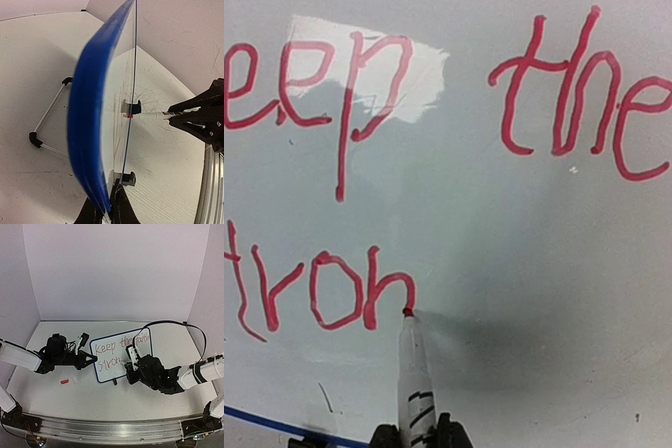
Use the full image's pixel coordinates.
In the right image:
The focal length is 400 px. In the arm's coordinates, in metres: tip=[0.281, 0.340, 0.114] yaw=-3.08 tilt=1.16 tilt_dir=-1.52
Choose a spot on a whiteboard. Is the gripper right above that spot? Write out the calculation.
Whiteboard: at (541, 309)
Spot straight below the gripper: (424, 443)
Gap right in the picture ~ 0.041 m
Gap up in the picture ~ 0.047 m
Picture right, in the arm's axes = (cos(yaw), sin(yaw)) = (cos(-3.08), sin(-3.08)) = (-0.998, -0.062)
Picture up, in the arm's axes = (-sin(yaw), cos(yaw)) = (0.062, -0.998)
Move = gap right * picture right + gap up * picture up = 0.041 * (-0.998, -0.062) + 0.047 * (0.062, -0.998) = (-0.038, -0.049) m
Target = tip + move = (0.281, 0.340) + (-0.038, -0.049) = (0.243, 0.291) m
Length of the move = sqrt((-0.038)**2 + (-0.049)**2) = 0.062 m
Lined up (within 0.02 m)? 0.062 >= 0.02, so no
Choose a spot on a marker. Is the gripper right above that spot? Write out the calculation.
Marker: at (411, 367)
Spot straight below the gripper: (424, 443)
Gap right in the picture ~ -0.005 m
Gap up in the picture ~ 0.024 m
Picture right, in the arm's axes = (cos(yaw), sin(yaw)) = (cos(-3.08), sin(-3.08)) = (-0.998, -0.062)
Picture up, in the arm's axes = (-sin(yaw), cos(yaw)) = (0.062, -0.998)
Move = gap right * picture right + gap up * picture up = -0.005 * (-0.998, -0.062) + 0.024 * (0.062, -0.998) = (0.006, -0.024) m
Target = tip + move = (0.281, 0.340) + (0.006, -0.024) = (0.287, 0.316) m
Length of the move = sqrt(0.006**2 + (-0.024)**2) = 0.025 m
Lined up (within 0.02 m)? 0.025 >= 0.02, so no
